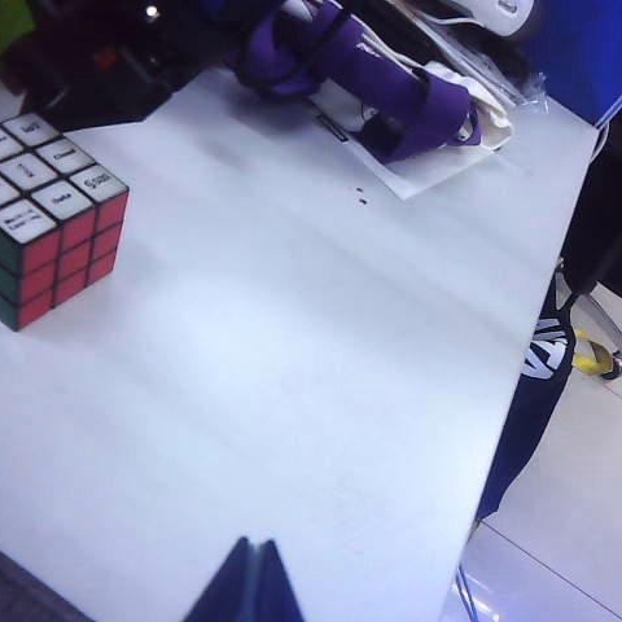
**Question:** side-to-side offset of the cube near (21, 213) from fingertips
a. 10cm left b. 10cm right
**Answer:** a

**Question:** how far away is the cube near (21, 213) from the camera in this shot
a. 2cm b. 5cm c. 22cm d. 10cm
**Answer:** c

